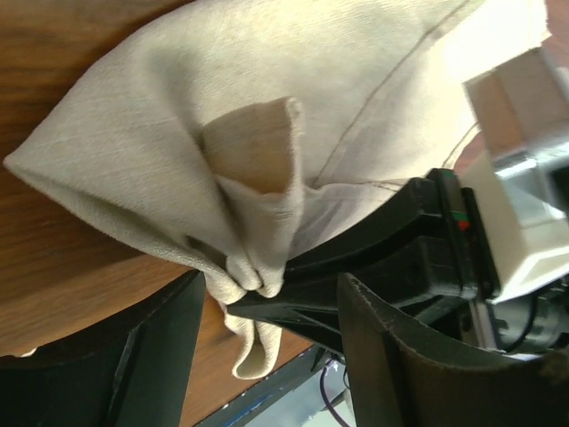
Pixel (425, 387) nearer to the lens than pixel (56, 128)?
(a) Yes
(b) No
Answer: a
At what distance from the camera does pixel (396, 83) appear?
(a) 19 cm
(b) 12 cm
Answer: a
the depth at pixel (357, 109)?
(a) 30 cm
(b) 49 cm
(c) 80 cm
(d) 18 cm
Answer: d
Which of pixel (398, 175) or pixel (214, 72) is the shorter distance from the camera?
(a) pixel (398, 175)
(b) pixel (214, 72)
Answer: b
